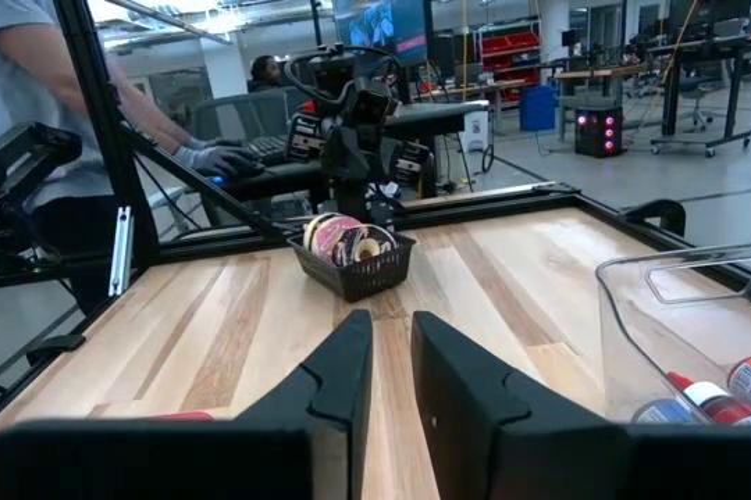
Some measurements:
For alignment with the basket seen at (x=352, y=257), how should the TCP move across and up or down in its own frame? left: 0.8 cm, down: 14.6 cm
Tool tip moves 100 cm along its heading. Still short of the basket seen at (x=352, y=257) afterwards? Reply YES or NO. NO
